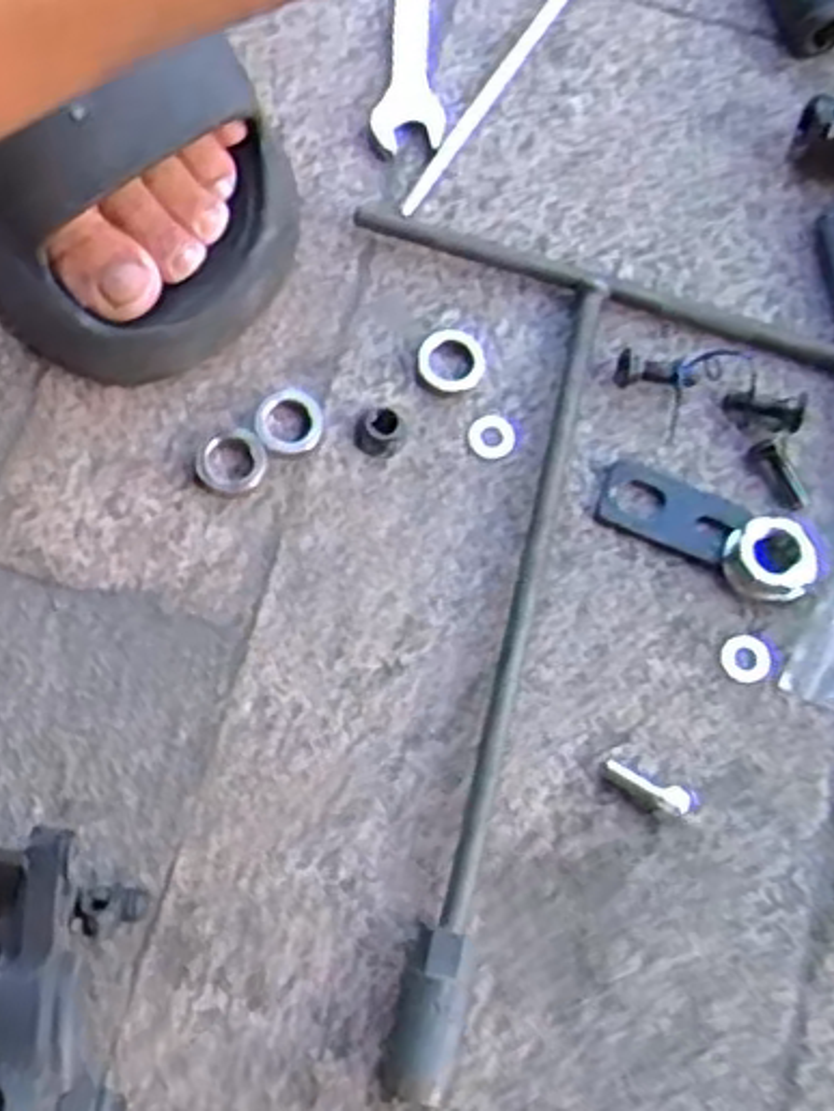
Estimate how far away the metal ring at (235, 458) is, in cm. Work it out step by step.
Edge pixels: (192, 462), (269, 462)
True size ≈ 2.7 cm
Size in pixels = 269 − 192 = 77 px
Focal length ≈ 1220 px
Depth = focal length × true size ÷ size in pixels = 1220 × 2.7 ÷ 77 = 42.8 cm
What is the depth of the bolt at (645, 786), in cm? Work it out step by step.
Edge pixels: (599, 770), (692, 810)
True size ≈ 3.3 cm
Size in pixels = √((692 − 599)² + (810 − 770)²) = 101 px
Depth = focal length × true size ÷ size in pixels = 1220 × 3.3 ÷ 101 = 39.9 cm
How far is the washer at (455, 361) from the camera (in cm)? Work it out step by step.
Edge pixels: (415, 361), (487, 361)
True size ≈ 2.6 cm
Size in pixels = 487 − 415 = 72 px
Depth = focal length × true size ÷ size in pixels = 1220 × 2.6 ÷ 72 = 44.1 cm
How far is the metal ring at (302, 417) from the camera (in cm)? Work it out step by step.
Edge pixels: (252, 422), (324, 422)
True size ≈ 2.6 cm
Size in pixels = 324 − 252 = 72 px
Depth = focal length × true size ÷ size in pixels = 1220 × 2.6 ÷ 72 = 44.1 cm
